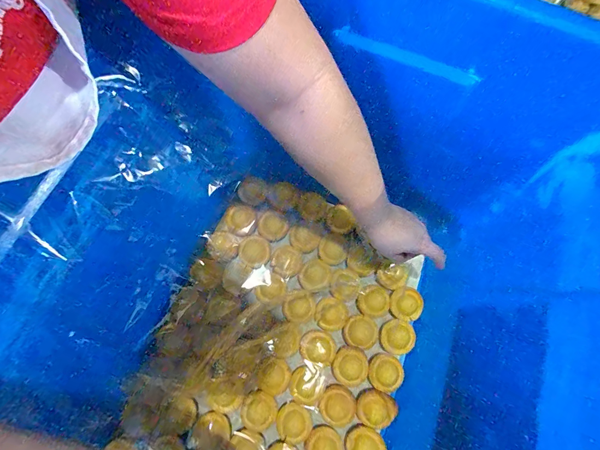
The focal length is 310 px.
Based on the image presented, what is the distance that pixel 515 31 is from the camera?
0.27 meters

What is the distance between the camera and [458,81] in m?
0.33

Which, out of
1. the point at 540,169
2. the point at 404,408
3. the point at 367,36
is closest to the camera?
the point at 367,36

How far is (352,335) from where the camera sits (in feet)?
1.92

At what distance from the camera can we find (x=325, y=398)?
54.1 centimetres

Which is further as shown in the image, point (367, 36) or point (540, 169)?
point (540, 169)

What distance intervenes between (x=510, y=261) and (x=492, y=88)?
0.29m

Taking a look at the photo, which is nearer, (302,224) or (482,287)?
(482,287)

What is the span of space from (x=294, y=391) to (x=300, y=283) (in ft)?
0.63

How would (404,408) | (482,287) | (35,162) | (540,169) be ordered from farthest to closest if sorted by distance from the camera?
(404,408), (482,287), (540,169), (35,162)

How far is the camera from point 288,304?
0.61 m

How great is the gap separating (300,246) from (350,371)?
0.25 m

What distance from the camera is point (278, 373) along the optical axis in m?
0.56

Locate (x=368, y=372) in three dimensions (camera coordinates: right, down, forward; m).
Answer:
(0.124, 0.266, 0.557)

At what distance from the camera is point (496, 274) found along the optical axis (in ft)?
1.68

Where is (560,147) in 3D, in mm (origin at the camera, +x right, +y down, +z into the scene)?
(286, -85, 338)

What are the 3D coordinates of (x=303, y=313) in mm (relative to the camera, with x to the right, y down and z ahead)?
(7, 172, 600)

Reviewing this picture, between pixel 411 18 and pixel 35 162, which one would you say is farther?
pixel 411 18

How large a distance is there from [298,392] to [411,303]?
0.27 metres

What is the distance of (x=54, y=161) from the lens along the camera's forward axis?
21.8 cm

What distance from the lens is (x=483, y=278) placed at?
0.54 meters

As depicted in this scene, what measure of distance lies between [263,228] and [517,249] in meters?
0.43

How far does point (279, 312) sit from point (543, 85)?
20.05 inches
